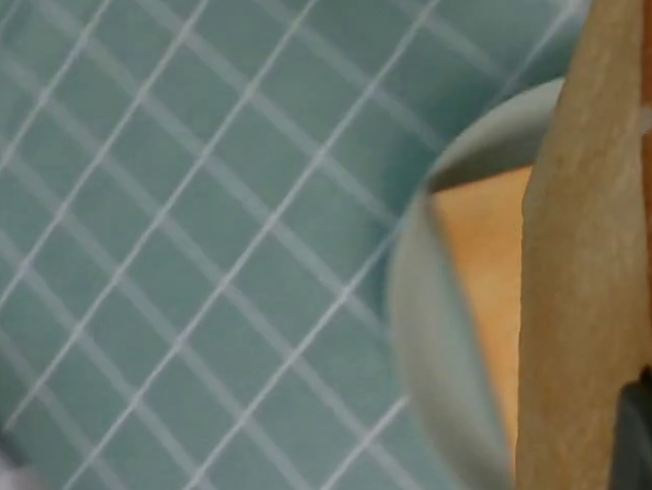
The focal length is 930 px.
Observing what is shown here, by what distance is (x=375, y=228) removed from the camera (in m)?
0.405

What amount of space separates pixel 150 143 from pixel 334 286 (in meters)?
0.128

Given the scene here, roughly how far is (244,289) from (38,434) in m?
0.147

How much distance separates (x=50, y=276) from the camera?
49.6cm

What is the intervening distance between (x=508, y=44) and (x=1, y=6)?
30.0 cm

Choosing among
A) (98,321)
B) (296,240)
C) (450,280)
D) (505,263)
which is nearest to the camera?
(505,263)

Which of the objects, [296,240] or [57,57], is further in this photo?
[57,57]

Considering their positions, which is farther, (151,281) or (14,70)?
(14,70)

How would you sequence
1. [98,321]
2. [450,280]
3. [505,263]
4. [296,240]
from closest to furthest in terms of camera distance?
1. [505,263]
2. [450,280]
3. [296,240]
4. [98,321]

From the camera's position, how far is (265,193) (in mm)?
434

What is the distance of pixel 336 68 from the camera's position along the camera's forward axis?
1.381 ft

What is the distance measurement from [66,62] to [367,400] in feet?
0.813

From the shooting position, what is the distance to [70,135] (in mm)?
496

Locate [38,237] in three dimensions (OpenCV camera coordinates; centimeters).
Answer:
(-15.3, -0.4, 50.2)

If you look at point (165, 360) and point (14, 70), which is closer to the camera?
point (165, 360)

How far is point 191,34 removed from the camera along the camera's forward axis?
0.462 meters

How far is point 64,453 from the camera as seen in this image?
1.588 ft

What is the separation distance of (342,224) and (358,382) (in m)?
0.069

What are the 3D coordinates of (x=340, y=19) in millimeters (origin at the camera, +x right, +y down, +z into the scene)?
(7, -103, 422)

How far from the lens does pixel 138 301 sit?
467mm

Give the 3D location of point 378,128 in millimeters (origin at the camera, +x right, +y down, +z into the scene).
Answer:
(23, -51, 408)

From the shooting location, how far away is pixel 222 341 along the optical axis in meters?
0.440

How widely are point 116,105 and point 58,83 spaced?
4.4 cm
